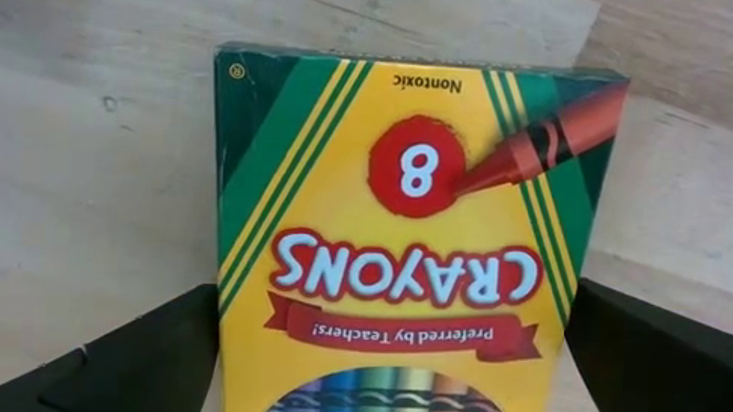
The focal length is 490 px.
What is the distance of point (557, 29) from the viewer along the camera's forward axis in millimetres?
88

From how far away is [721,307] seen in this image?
0.11 m

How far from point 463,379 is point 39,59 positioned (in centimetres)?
10.1

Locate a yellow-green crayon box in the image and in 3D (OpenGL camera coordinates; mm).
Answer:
(403, 258), at (7, -10, -89)

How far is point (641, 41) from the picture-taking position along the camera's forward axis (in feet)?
0.29

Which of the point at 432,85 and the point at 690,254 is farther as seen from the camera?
the point at 690,254

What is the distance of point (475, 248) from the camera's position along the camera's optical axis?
0.09 m

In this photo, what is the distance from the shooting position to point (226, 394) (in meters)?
0.10

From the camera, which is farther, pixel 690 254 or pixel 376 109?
pixel 690 254

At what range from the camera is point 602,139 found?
3.32 inches

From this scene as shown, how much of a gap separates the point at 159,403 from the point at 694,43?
0.363 ft

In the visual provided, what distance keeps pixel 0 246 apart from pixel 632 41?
13.1cm

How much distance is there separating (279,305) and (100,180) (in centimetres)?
4.4

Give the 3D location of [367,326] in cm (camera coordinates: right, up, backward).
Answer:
(0.0, -2.3, -9.3)

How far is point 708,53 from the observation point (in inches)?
3.56

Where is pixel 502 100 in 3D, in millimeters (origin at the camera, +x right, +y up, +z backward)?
(22, 17, -81)

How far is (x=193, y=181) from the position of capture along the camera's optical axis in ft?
0.32
